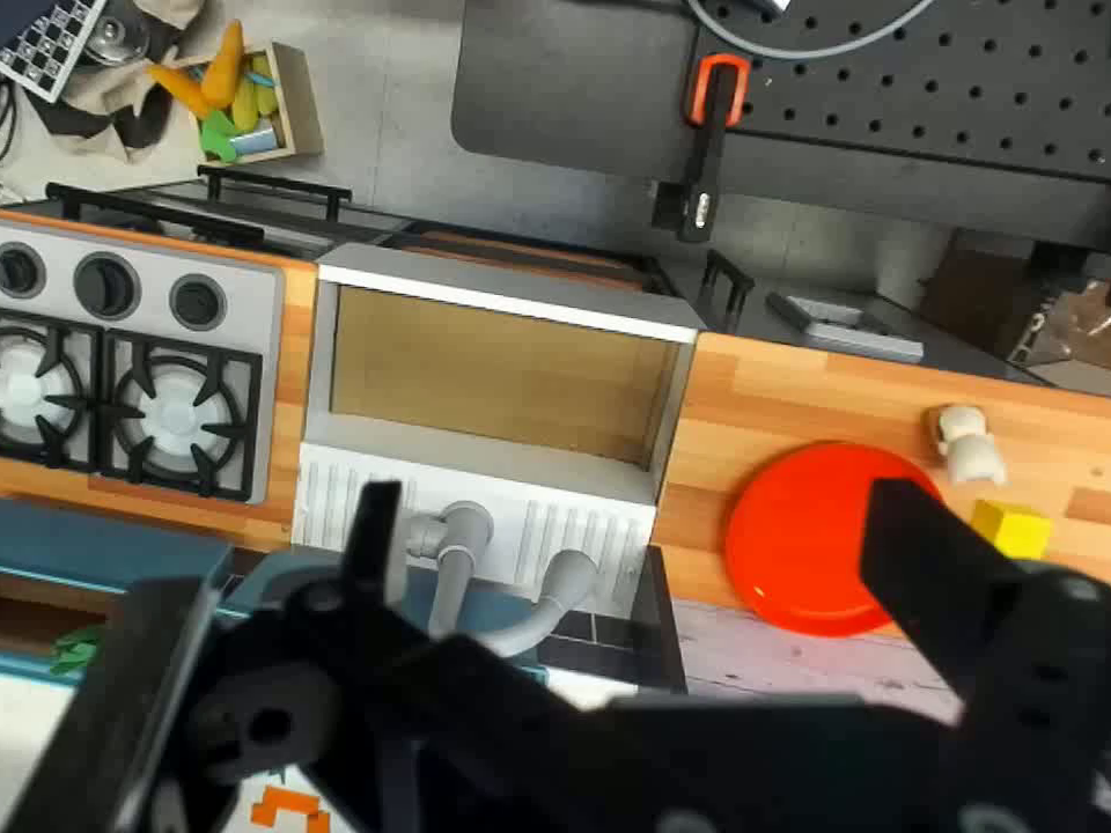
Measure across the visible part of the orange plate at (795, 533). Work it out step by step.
Real size ≈ 18.0 cm
Edge pixels: (786, 628), (861, 446)
Size in pixels = √((861 - 786)² + (628 - 446)²) = 197 px
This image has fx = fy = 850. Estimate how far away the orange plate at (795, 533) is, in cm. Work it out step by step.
Depth = focal length · real size / size in pixels = 850 · 18.0 / 197 = 77.7 cm
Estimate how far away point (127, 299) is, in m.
0.745
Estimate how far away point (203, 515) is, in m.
0.816
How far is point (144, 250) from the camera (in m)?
0.736
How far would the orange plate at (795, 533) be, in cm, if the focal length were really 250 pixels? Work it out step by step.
Depth = focal length · real size / size in pixels = 250 · 18.0 / 197 = 22.8 cm
